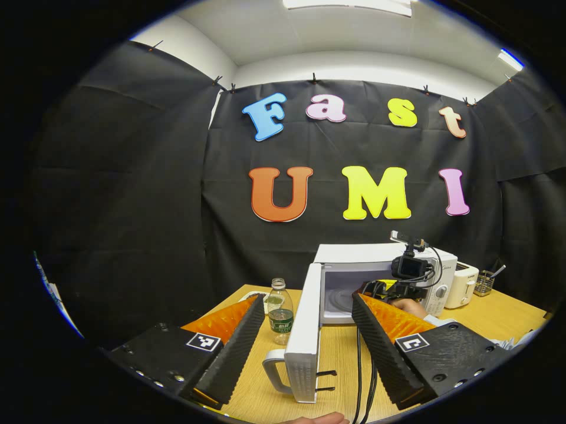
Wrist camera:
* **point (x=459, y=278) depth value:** 34.1 centimetres.
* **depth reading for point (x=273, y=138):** 93.0 centimetres.
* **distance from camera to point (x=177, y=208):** 75.6 centimetres.
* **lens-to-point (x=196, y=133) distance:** 82.3 centimetres.
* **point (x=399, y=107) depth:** 79.9 centimetres.
